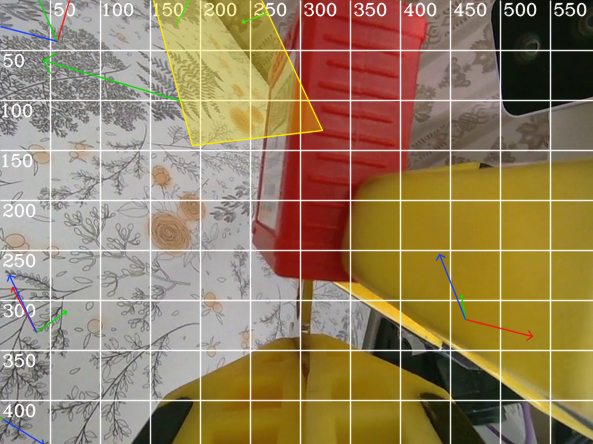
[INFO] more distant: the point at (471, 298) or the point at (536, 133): The point at (536, 133)
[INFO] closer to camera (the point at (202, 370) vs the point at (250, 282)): The point at (202, 370)
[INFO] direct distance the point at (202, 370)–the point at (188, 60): 0.356 metres
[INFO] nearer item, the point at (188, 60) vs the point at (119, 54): The point at (119, 54)
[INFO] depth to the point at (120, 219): 0.273 metres
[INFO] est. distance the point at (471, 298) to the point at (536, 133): 0.611 metres
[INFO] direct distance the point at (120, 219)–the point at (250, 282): 0.131 metres
